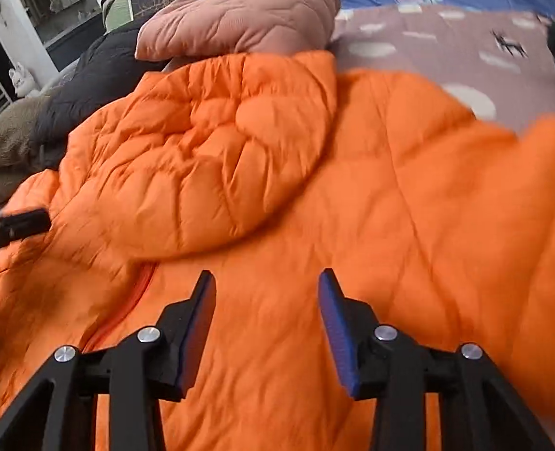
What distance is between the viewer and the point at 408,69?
284 millimetres

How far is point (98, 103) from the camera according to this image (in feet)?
1.035

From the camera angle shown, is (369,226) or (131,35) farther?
(131,35)

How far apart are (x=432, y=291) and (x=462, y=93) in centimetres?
22.2

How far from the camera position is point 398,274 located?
5.58 inches

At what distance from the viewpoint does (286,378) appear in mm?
129

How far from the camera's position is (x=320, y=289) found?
117mm

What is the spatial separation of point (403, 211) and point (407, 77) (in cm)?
12.2

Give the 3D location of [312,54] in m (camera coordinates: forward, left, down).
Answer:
(0.225, -0.031, -0.147)

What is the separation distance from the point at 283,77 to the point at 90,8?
4279mm

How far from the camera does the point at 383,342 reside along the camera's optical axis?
76 mm

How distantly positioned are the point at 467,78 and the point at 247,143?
266 millimetres

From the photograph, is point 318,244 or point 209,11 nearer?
point 318,244

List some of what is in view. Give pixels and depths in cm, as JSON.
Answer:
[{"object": "salmon quilted garment", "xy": [244, 18], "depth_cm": 24.0}, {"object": "bed sheet", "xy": [442, 42], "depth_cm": 35.2}]

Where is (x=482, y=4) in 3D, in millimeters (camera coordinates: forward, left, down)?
(594, -693, -705)

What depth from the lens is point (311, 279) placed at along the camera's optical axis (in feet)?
0.537

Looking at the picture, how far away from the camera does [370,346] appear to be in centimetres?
7.8

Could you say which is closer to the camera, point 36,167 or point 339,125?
point 339,125
